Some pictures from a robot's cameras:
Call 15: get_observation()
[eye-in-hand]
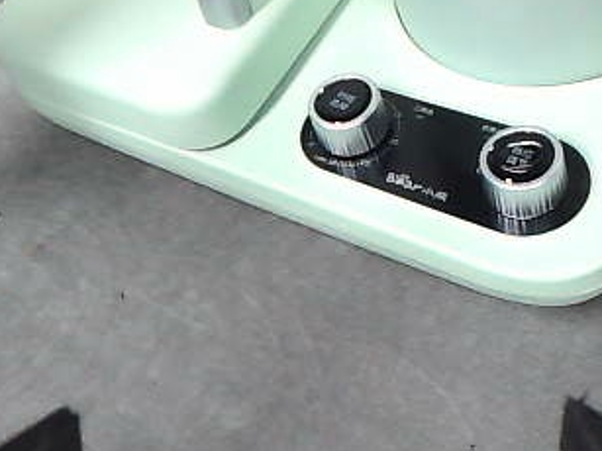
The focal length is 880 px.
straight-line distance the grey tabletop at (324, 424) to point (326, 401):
1.1 cm
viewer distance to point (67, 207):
50.4 cm
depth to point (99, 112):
44.8 cm
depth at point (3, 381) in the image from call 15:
45.1 cm
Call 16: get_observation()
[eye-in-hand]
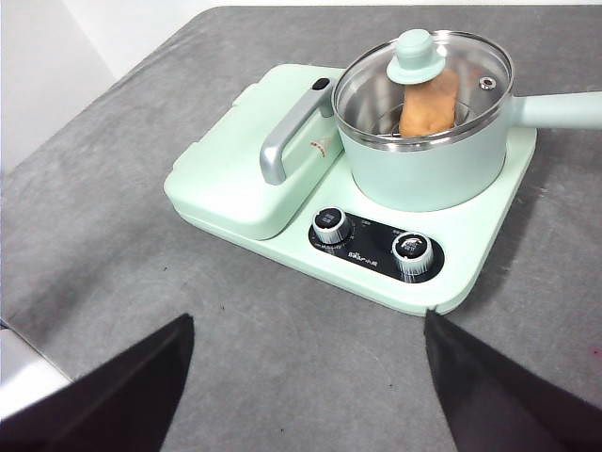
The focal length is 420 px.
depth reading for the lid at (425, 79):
35.7 cm
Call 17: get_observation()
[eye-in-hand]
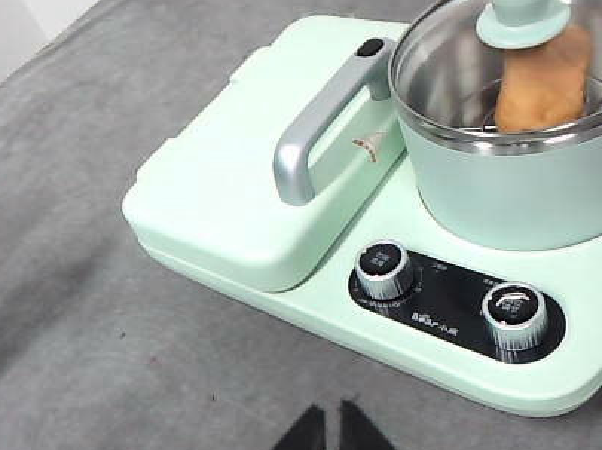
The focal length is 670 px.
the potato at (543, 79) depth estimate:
37.3 cm
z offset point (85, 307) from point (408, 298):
16.6 cm
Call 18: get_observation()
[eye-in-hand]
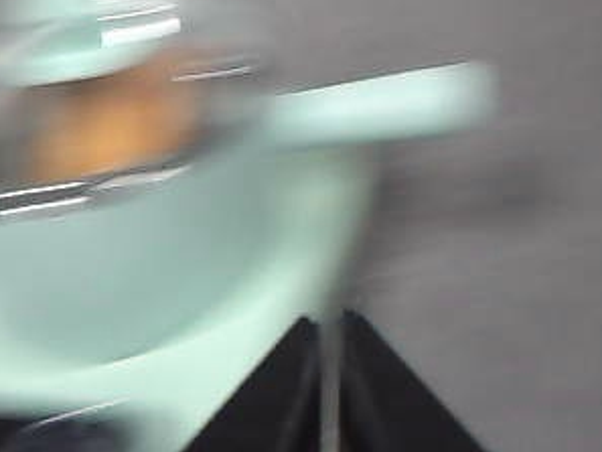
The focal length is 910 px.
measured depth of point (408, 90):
38.9 cm
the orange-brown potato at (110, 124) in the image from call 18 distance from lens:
38.2 cm
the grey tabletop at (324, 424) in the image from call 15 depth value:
38.8 cm
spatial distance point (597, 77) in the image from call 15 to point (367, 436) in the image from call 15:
18.4 cm
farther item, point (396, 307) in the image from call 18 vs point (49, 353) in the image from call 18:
Point (396, 307) in the image from call 18
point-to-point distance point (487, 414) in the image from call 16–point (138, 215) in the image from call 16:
58.7 cm
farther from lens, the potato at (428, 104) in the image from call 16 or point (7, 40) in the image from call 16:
Point (7, 40) in the image from call 16
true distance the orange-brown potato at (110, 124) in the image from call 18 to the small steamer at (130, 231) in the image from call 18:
5.5 cm
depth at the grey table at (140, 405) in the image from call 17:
47.8 cm
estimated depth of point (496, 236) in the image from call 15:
35.4 cm
